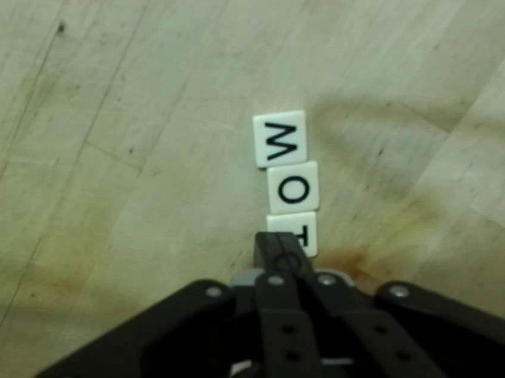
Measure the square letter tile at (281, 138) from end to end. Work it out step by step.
Physical size ≈ 1.8 cm
Endpoints: (255, 142), (306, 136)
Size in the image = √((306 − 255)² + (142 − 136)²) = 51 px
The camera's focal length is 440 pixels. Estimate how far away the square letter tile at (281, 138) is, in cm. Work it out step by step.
Distance from the camera = focal length × physical size ÷ size in the image = 440 × 1.8 ÷ 51 = 15.5 cm
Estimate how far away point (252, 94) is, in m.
0.157
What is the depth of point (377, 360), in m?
0.087
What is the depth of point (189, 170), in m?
0.166
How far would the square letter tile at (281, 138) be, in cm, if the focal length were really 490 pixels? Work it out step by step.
Distance from the camera = focal length × physical size ÷ size in the image = 490 × 1.8 ÷ 51 = 17.3 cm
